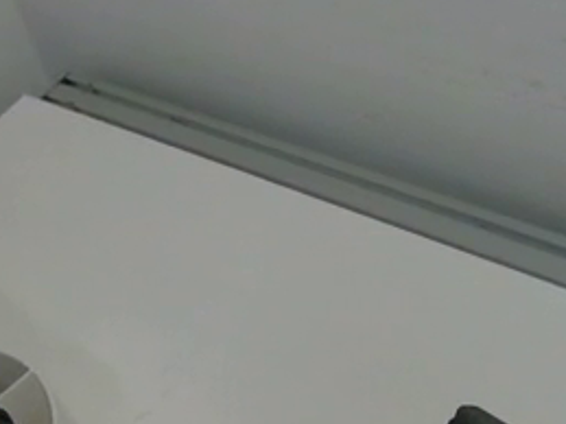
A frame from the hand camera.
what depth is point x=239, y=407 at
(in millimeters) 552 mm
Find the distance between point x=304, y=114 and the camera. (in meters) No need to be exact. 0.74 m
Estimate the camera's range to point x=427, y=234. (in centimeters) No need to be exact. 64 cm
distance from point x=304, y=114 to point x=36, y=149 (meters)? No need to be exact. 0.25 m
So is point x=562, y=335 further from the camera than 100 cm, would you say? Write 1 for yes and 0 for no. 0
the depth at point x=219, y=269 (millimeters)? 641 mm
